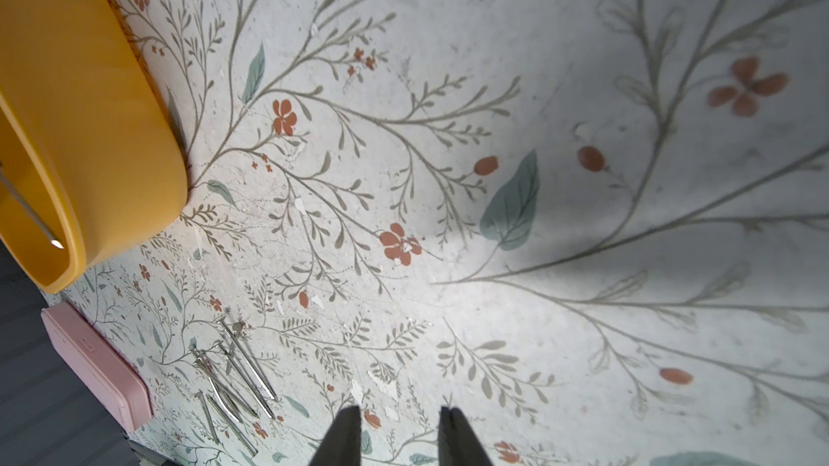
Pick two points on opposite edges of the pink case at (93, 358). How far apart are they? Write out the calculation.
Actual span: about 20.3 cm
Endpoints: (48, 308), (147, 420)
Span in pixels = sqrt((147 - 48)^2 + (420 - 308)^2) = 149 px
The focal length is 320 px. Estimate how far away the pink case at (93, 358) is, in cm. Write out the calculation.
Distance from the camera = focal length * actual span / span in pixels = 320 * 20.3 / 149 = 43.6 cm
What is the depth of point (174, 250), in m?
0.249
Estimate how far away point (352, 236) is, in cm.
15.3
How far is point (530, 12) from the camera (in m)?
0.090
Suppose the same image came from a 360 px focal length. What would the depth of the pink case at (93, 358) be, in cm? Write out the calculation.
Distance from the camera = focal length * actual span / span in pixels = 360 * 20.3 / 149 = 49.0 cm
